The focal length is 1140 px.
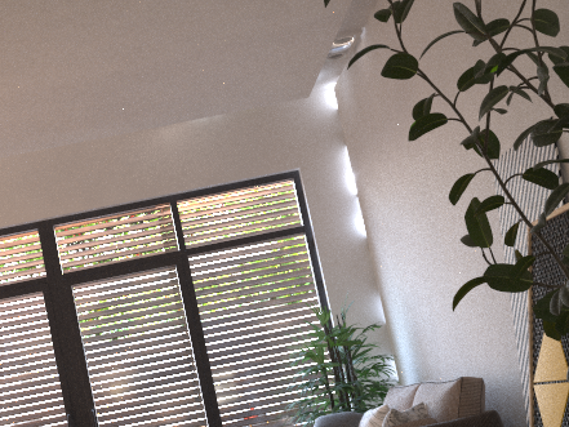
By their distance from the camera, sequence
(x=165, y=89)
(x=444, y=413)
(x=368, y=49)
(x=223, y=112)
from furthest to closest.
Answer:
(x=223, y=112) → (x=165, y=89) → (x=444, y=413) → (x=368, y=49)

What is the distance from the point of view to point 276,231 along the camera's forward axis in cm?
1006

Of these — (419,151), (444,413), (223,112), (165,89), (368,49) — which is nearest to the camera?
(368,49)

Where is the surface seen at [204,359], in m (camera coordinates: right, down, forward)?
(-0.69, 1.26, 9.79)

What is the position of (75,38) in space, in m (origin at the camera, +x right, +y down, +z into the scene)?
(-1.30, -1.09, 7.06)

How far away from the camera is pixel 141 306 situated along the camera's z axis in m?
9.89

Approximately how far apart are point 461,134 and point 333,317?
3.38m

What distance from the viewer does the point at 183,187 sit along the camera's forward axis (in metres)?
9.94

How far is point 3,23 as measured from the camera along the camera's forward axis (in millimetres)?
6546

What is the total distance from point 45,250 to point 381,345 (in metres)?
3.01

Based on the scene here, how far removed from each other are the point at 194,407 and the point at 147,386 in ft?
1.45

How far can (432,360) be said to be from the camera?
851cm

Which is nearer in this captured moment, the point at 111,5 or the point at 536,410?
the point at 536,410

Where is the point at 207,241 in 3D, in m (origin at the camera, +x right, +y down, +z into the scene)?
(-0.68, 0.25, 10.05)

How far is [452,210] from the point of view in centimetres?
730

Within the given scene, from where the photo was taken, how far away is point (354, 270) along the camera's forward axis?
9962mm

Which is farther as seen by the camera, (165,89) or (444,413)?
(165,89)

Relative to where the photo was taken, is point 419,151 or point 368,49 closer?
point 368,49

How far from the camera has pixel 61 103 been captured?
835 cm

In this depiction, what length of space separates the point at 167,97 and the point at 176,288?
6.27 feet

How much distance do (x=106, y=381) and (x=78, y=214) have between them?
148cm

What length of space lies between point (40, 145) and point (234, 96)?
5.42 feet

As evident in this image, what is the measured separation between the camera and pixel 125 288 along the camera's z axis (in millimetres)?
9905
